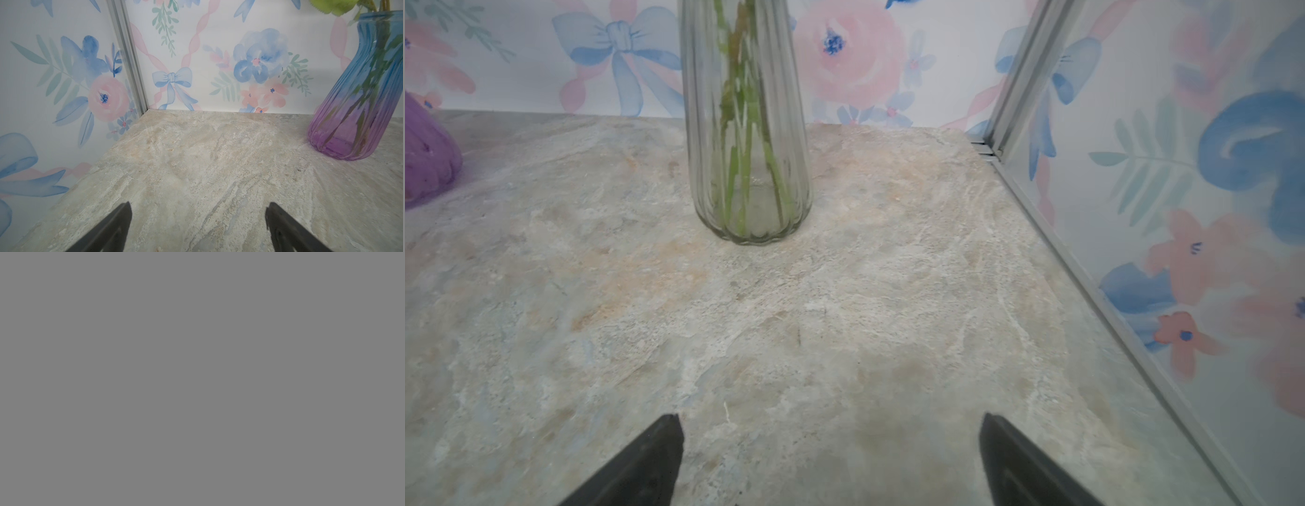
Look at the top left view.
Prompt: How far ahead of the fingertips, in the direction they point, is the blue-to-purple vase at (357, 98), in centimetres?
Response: 16.9cm along the approach axis.

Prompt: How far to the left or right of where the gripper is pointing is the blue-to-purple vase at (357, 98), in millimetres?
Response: Estimate: 271mm to the right.

